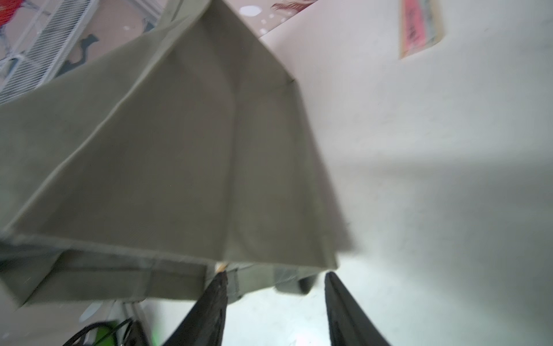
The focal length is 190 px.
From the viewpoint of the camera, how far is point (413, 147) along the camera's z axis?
0.20m

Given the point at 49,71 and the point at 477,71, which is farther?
the point at 49,71

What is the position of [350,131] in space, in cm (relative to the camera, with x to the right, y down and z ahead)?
(9.7, -4.8, 24.9)

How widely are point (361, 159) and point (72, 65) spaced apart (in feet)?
2.36

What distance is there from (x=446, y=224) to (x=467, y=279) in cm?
3.7

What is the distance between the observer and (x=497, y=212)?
144mm

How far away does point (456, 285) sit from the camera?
145 mm

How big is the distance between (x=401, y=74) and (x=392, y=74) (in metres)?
0.01

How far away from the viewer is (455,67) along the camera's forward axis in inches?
7.66

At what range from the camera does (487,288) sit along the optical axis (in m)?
0.14

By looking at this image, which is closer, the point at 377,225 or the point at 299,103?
the point at 377,225

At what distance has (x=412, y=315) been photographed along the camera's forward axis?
155 millimetres

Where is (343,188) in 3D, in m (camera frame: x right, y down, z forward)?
(0.081, 0.019, 0.229)

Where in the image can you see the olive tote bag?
[179,149]

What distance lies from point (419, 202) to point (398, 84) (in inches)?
5.20

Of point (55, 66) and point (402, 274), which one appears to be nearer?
point (402, 274)

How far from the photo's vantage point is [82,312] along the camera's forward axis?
544 millimetres

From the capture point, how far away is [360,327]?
6.3 centimetres
